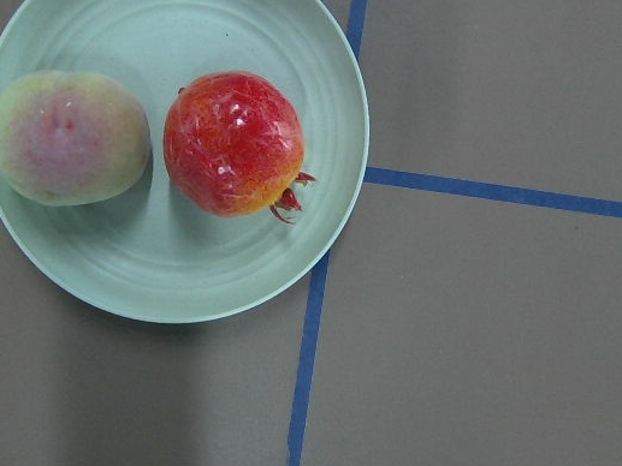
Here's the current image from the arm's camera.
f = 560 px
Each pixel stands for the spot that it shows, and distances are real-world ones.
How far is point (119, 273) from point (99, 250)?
1.9 cm

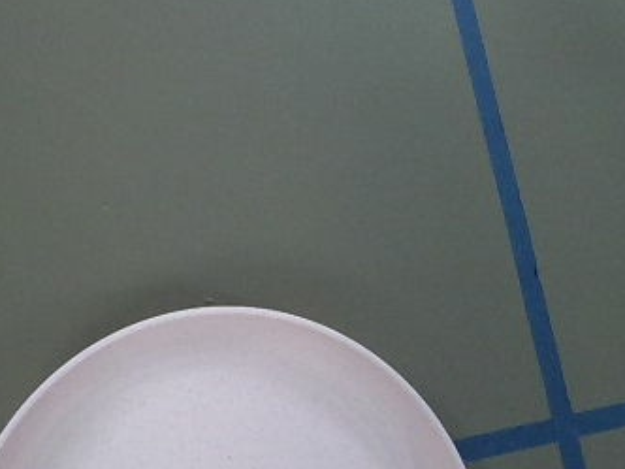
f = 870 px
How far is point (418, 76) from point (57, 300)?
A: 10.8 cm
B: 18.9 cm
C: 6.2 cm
B

